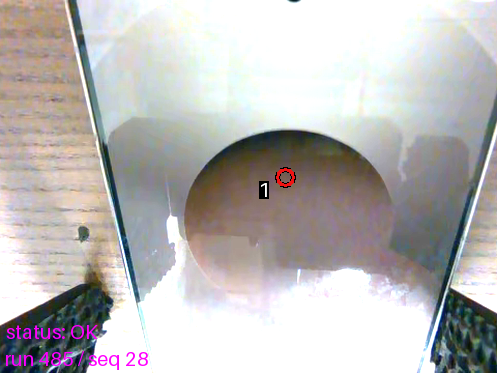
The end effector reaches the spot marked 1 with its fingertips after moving 0.5 cm right, 4.2 cm up and 0.4 cm back.
